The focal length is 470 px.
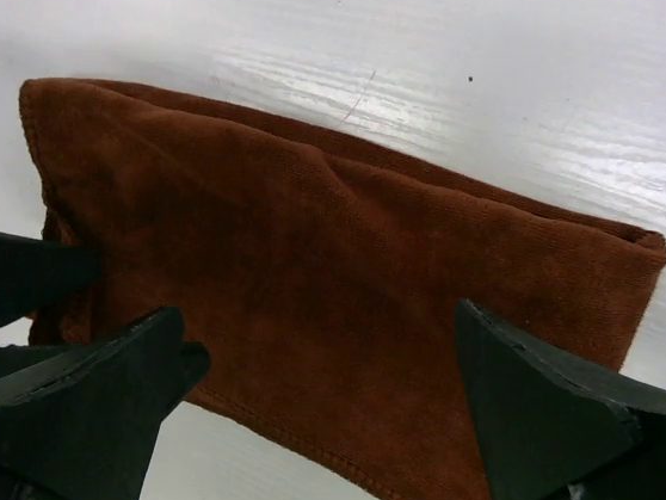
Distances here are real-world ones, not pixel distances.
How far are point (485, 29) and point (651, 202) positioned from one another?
90mm

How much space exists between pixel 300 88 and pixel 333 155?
37mm

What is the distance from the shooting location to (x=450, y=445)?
199 mm

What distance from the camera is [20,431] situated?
7.2 cm

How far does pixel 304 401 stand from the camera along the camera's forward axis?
217 millimetres

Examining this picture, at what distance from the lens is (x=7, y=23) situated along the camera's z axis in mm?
256

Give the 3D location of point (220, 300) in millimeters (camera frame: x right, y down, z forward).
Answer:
(-53, 23, 221)

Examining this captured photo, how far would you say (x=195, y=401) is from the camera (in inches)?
9.45

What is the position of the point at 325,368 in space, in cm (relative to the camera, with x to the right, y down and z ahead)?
(-0.3, 5.3, 21.1)

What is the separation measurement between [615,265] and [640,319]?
24mm

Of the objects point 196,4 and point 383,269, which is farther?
point 196,4

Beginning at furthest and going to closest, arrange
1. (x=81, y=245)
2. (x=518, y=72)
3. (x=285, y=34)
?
(x=81, y=245)
(x=285, y=34)
(x=518, y=72)

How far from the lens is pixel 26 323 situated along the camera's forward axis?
0.279m

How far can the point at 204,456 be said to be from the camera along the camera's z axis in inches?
10.47

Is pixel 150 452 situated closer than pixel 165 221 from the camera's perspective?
Yes

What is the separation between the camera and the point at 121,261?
0.751 feet

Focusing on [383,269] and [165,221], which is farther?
[165,221]

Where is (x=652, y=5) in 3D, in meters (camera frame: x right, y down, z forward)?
(0.111, -0.085, 0.163)

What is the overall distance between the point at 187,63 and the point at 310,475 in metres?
0.216

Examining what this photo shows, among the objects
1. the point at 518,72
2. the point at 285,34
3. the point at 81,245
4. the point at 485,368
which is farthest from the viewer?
the point at 81,245

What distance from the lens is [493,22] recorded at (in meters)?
0.180

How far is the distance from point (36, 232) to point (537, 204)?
0.892ft

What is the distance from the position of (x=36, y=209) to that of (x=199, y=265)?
0.127 metres
